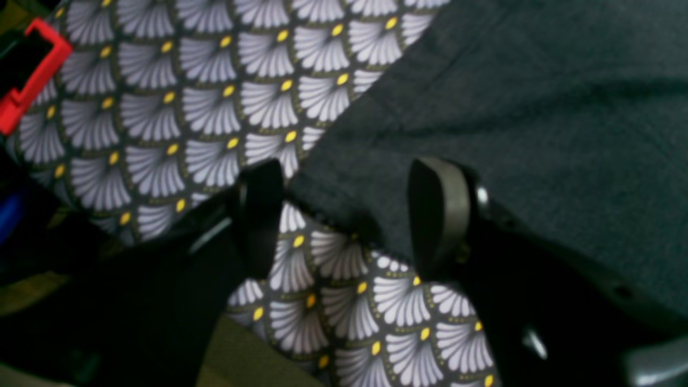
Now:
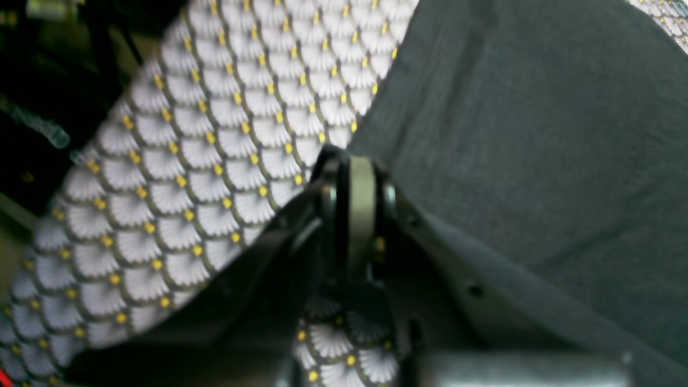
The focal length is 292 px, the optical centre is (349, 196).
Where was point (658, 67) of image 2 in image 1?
out of view
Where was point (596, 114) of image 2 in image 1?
out of view
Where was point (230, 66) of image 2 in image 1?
out of view
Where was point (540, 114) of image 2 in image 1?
out of view
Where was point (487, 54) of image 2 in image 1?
out of view
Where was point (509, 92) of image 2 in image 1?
out of view
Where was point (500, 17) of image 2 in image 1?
out of view
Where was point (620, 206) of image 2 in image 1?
out of view
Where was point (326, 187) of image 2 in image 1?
on the gripper
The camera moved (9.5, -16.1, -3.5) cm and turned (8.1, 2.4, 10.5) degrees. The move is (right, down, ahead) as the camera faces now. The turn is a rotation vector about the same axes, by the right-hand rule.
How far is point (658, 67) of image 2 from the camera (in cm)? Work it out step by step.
In image 1: out of view, so can't triangulate
Estimated depth ≈ 27.6 cm
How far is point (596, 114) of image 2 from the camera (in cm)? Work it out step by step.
In image 1: out of view, so can't triangulate
Estimated depth ≈ 25.8 cm
